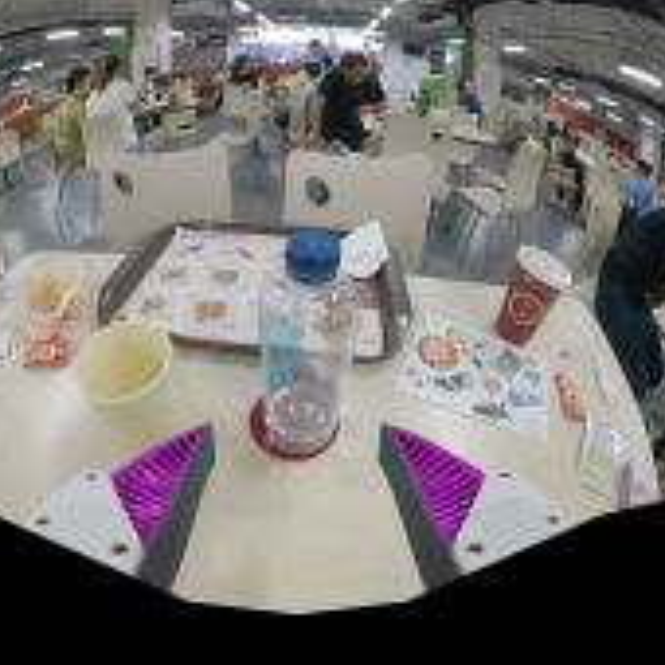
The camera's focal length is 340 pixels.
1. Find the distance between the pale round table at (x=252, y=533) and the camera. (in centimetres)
25.1 centimetres
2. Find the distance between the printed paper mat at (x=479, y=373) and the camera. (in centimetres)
41.0 centimetres
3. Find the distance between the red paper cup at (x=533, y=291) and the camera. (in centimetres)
38.6 centimetres
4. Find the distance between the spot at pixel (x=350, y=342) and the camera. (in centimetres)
21.3 centimetres
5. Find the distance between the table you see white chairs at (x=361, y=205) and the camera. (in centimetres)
70.9 centimetres
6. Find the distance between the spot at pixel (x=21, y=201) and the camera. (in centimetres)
259.7 centimetres
